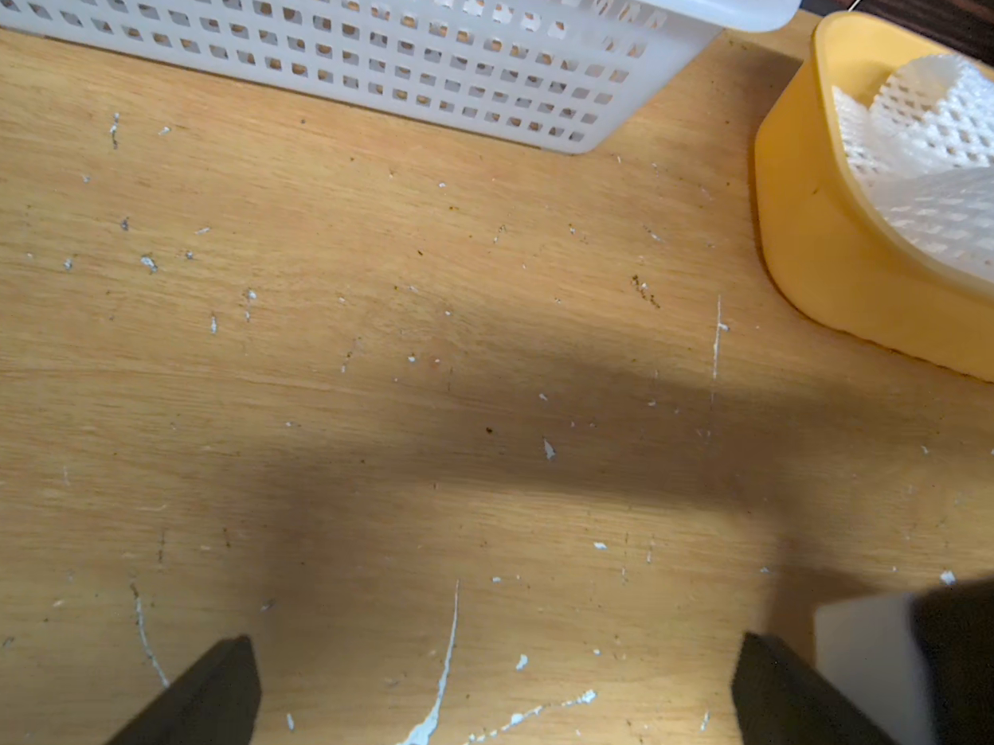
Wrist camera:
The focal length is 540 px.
Taking x to grow rightward, would the offset dx = x_centre - x_object for the yellow tray at <852, 274> be negative or positive?
Answer: Negative
Would shoving the yellow tray at <852, 274> leftward bring it closer to the middle of the picture?
Answer: Yes
